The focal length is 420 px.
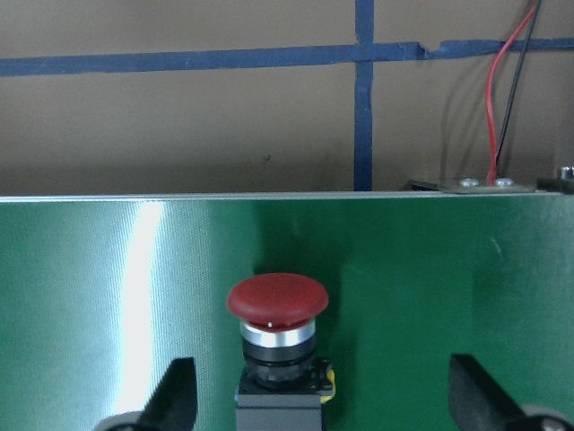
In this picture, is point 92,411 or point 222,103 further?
point 222,103

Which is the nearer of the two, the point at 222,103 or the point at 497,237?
the point at 497,237

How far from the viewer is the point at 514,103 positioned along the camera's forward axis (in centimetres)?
23.2

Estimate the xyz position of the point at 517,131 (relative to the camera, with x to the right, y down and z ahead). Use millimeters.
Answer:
(128, -47, 234)

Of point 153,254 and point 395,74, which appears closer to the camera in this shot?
point 153,254

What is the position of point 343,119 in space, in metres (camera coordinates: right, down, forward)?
(0.031, -0.055, 0.239)

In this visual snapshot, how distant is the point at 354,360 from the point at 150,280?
0.320 feet

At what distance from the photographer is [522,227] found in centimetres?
17.2

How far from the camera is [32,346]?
19.3cm

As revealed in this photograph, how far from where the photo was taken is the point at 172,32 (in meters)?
0.238

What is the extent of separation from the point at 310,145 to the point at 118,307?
0.133 meters

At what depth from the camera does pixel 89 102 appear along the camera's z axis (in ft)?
0.807

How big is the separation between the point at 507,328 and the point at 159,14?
0.241 meters

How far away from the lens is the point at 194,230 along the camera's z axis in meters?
0.181

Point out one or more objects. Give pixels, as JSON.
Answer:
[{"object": "red wire", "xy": [490, 108]}]

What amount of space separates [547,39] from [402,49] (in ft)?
0.258

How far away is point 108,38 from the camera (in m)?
0.240

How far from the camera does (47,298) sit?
189 millimetres
